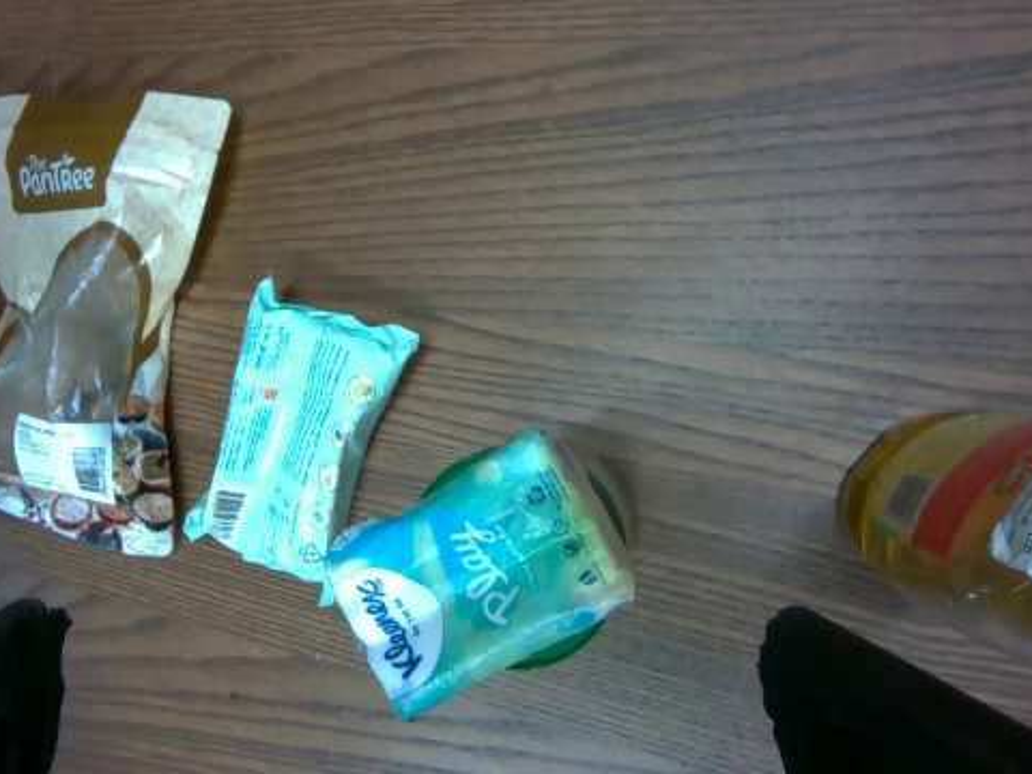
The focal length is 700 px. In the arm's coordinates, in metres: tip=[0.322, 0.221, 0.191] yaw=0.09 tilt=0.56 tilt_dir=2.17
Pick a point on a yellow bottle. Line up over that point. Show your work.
Yellow bottle: at (1007, 517)
Spot straight below the gripper: (531, 538)
Gap right in the picture ≈ 0.098 m
Gap up in the picture ≈ 0.011 m
Picture right, in the arm's axes = (cos(yaw), sin(yaw)) = (cos(0.09), sin(0.09)) = (0.996, 0.090)
Picture up, in the arm's axes = (-sin(yaw), cos(yaw)) = (-0.090, 0.996)
Move = gap right · picture right + gap up · picture up = 0.098 · (0.996, 0.090) + 0.011 · (-0.090, 0.996) = (0.097, 0.020) m
Goal = tip + move = (0.322, 0.221) + (0.097, 0.020) = (0.419, 0.241) m
Length of the move = √(0.097² + 0.020²) = 0.099 m
Already lined up (within 0.02 m)? 0.099 ≥ 0.02, so no
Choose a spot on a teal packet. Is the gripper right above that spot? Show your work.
Teal packet: at (297, 420)
Spot straight below the gripper: (531, 538)
Gap right in the picture ≈ -0.114 m
Gap up in the picture ≈ 0.030 m
Picture right, in the arm's axes = (cos(yaw), sin(yaw)) = (cos(0.09), sin(0.09)) = (0.996, 0.090)
Picture up, in the arm's axes = (-sin(yaw), cos(yaw)) = (-0.090, 0.996)
Move = gap right · picture right + gap up · picture up = -0.114 · (0.996, 0.090) + 0.030 · (-0.090, 0.996) = (-0.116, 0.020) m
Goal = tip + move = (0.322, 0.221) + (-0.116, 0.020) = (0.206, 0.241) m
Length of the move = √((-0.116)² + 0.020²) = 0.118 m
Lined up (within 0.02 m)? 0.118 ≥ 0.02, so no
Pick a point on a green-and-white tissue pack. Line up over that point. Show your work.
Green-and-white tissue pack: at (491, 568)
Spot straight below the gripper: (531, 538)
Gap right in the picture ≈ -0.011 m
Gap up in the picture ≈ -0.008 m
Picture right, in the arm's axes = (cos(yaw), sin(yaw)) = (cos(0.09), sin(0.09)) = (0.996, 0.090)
Picture up, in the arm's axes = (-sin(yaw), cos(yaw)) = (-0.090, 0.996)
Move = gap right · picture right + gap up · picture up = -0.011 · (0.996, 0.090) + (-0.008) · (-0.090, 0.996) = (-0.010, -0.009) m
Goal = tip + move = (0.322, 0.221) + (-0.010, -0.009) = (0.312, 0.212) m
Length of the move = √((-0.010)² + (-0.009)²) = 0.013 m
Already lined up (within 0.02 m)? 0.013 < 0.02, so yes
